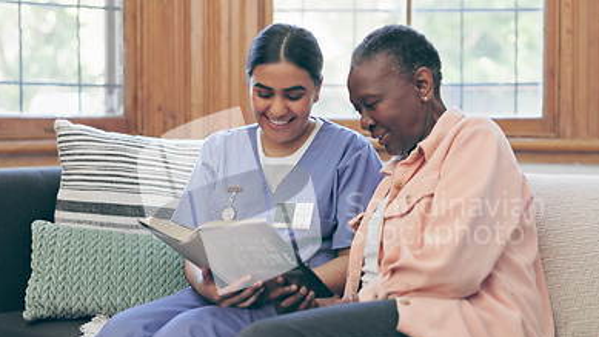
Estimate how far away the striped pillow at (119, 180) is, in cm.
348.3
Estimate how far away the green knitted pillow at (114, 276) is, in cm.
333.5
